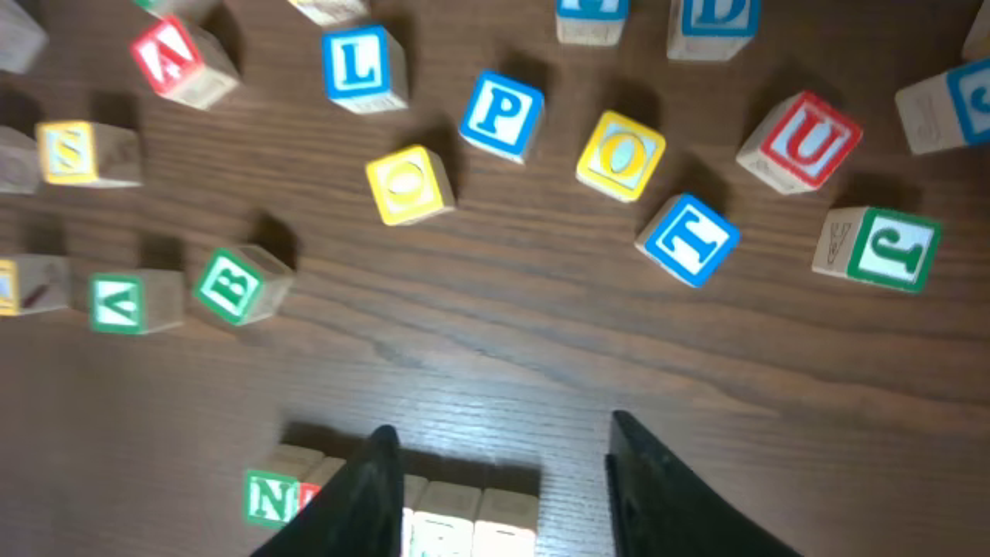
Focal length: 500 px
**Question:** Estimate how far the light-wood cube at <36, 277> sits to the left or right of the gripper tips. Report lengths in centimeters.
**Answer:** Left: 25 cm

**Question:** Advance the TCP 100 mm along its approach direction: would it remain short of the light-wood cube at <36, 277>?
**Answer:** Yes

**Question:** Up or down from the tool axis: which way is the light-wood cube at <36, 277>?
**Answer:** Down

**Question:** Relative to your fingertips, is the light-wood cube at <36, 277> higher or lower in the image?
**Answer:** Higher

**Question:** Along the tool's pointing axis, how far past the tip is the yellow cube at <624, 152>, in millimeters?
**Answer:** 147 mm

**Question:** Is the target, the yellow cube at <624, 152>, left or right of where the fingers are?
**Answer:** Right

